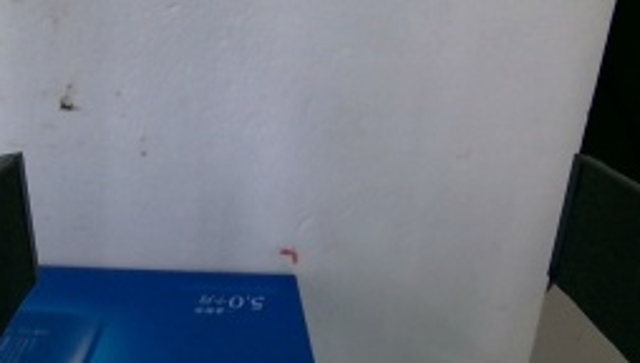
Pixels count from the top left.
The photo places the surface at (462, 311) at a depth of 0.32 metres.
Seen from the camera, the surface at (197, 354) lies at a depth of 0.22 metres.
Measured from the camera, the farther of the surface at (112, 328) and the surface at (437, 172) is the surface at (437, 172).
In camera coordinates, the surface at (308, 197) has a depth of 0.28 metres.
Going straight from the surface at (112, 328) to the surface at (308, 197) covers 0.11 metres.
Measured from the camera, the surface at (487, 49) is 0.27 metres away.
From the surface at (313, 114) to the surface at (197, 354) it is 0.12 metres.
